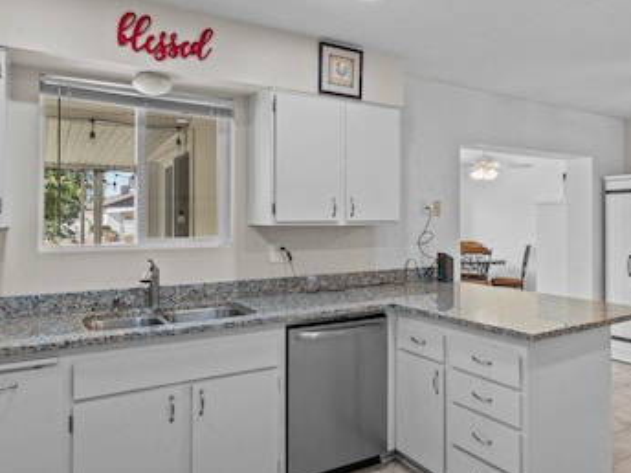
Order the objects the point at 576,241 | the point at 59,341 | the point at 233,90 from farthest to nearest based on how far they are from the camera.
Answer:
the point at 576,241
the point at 233,90
the point at 59,341

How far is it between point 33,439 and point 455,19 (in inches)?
111

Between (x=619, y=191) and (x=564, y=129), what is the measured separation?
82 centimetres

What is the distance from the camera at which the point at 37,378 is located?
6.86ft

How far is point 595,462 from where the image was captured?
2358 mm

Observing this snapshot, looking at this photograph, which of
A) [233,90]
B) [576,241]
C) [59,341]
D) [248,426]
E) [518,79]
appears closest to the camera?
[59,341]

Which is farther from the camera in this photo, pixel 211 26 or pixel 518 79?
pixel 518 79

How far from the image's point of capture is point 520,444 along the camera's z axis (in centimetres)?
217

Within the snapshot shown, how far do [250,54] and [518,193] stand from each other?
23.7 feet

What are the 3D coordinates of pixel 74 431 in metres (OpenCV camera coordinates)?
(-0.96, 0.78, 2.16)

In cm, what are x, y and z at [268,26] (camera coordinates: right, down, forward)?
(-26, -121, 297)

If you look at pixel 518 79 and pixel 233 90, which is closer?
pixel 233 90

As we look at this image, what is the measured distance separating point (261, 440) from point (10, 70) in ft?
7.21

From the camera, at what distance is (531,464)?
215 centimetres

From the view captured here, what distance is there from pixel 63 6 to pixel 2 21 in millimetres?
266

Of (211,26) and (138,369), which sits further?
(211,26)

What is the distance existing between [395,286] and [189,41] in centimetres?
205

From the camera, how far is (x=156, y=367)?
7.56ft

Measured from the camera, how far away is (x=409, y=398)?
283 centimetres

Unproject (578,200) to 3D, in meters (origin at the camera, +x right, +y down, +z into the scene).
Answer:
(2.69, -0.37, 5.09)

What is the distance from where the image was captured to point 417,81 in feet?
12.9

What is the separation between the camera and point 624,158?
5.30 metres

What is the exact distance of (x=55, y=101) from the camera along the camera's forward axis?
2775mm
